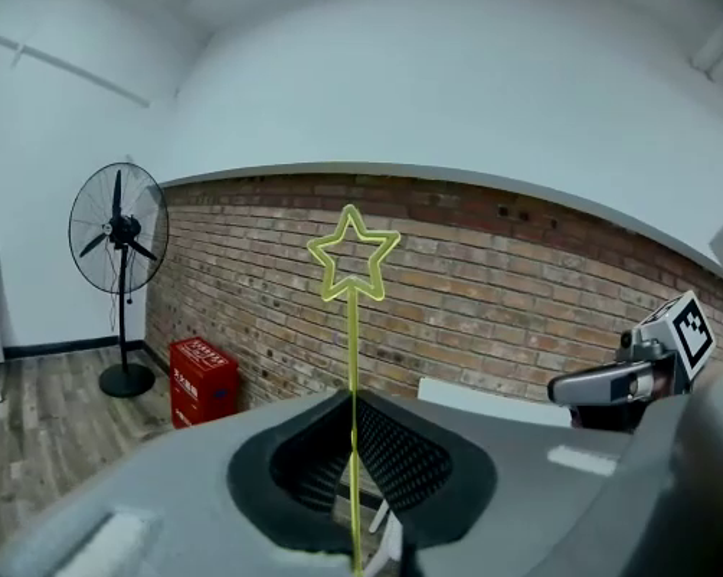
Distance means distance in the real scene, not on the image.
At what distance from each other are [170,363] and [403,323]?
1.12m

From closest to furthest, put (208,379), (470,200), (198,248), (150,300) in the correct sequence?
1. (470,200)
2. (208,379)
3. (198,248)
4. (150,300)

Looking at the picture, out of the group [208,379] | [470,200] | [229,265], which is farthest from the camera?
[229,265]

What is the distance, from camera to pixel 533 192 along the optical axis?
55.4cm

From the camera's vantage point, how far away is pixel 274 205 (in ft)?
3.06

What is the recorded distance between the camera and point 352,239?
2.683ft

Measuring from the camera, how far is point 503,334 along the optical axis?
2.166 feet

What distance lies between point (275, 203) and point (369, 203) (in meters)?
0.45

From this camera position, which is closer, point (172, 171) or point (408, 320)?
point (408, 320)

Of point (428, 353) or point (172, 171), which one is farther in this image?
point (172, 171)

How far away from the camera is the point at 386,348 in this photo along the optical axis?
77.5 cm

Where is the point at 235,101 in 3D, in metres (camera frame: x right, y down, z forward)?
(-0.694, -1.062, 0.878)

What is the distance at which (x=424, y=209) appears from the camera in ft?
2.43

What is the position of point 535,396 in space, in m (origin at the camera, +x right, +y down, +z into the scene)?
(0.617, 0.380, 0.615)

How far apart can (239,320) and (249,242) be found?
39.3 cm

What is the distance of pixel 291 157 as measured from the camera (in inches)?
29.17

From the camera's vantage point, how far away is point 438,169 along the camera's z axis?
1.982 ft

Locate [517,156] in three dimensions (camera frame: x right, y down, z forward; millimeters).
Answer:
(477, -397, 522)

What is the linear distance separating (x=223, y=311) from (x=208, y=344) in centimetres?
19.3

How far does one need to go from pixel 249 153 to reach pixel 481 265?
3.462ft

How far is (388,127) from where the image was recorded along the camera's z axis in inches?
24.93

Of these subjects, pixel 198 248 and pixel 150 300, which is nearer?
pixel 198 248

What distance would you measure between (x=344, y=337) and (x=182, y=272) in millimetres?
1193
